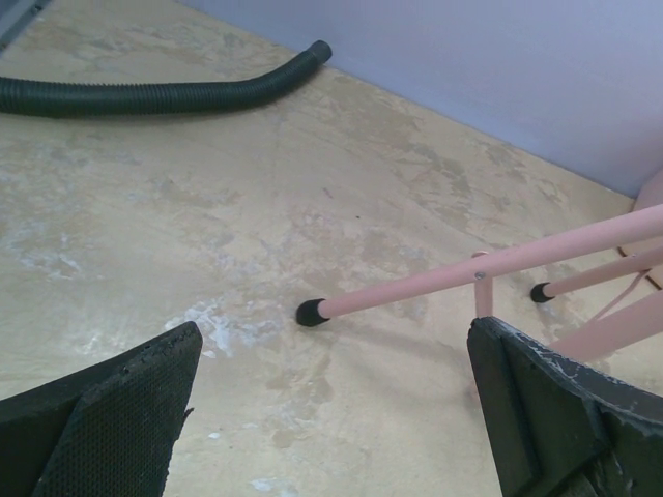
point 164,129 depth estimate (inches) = 15.4
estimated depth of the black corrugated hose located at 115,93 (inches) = 14.1
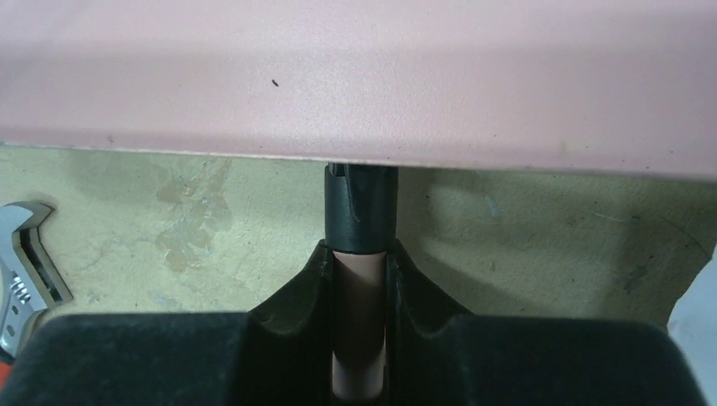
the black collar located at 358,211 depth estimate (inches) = 4.3
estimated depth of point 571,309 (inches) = 5.3
